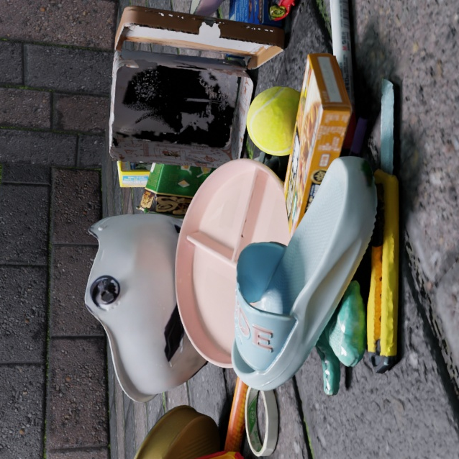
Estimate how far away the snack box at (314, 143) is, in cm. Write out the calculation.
Opposite edges: (324, 53), (291, 232)
Actual size: about 15.8 cm
Size in the image = sqrt((324 - 291)^2 + (232 - 53)^2) = 182 px
Focal length: about 660 px
Distance = focal length * actual size / size in the image = 660 * 15.8 / 182 = 57.3 cm
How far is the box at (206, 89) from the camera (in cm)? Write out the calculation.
Opposite edges: (113, 46), (284, 46)
Actual size: about 21.0 cm
Size in the image = 284 - 113 = 171 px
Distance = focal length * actual size / size in the image = 660 * 21.0 / 171 = 81.1 cm
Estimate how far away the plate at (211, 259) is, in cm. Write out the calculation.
Opposite edges: (269, 168), (190, 342)
Actual size: about 21.1 cm
Size in the image = sqrt((269 - 190)^2 + (342 - 168)^2) = 191 px
Distance = focal length * actual size / size in the image = 660 * 21.1 / 191 = 72.9 cm
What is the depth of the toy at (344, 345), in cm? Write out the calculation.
Opposite edges: (357, 281), (328, 395)
Actual size: about 9.6 cm
Size in the image = sqrt((357 - 328)^2 + (395 - 281)^2) = 118 px
Distance = focal length * actual size / size in the image = 660 * 9.6 / 118 = 53.7 cm
